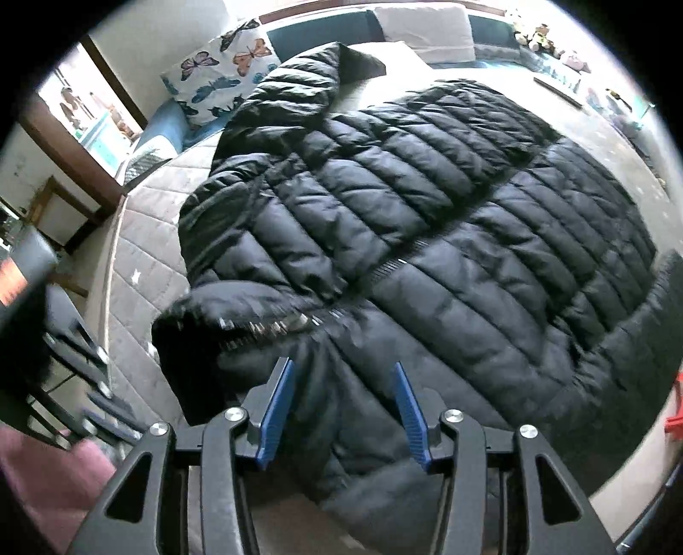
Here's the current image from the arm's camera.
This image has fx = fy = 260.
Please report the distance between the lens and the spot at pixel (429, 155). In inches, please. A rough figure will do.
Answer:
10 inches
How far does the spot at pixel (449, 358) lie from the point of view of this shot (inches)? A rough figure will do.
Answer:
7 inches
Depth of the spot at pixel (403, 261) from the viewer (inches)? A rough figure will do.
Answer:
9 inches
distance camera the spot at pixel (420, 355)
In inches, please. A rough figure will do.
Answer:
8 inches
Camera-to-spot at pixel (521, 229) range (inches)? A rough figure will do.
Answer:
8 inches
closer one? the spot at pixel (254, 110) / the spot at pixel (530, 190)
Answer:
the spot at pixel (530, 190)
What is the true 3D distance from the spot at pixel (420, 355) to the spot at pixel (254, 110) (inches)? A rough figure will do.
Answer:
14 inches
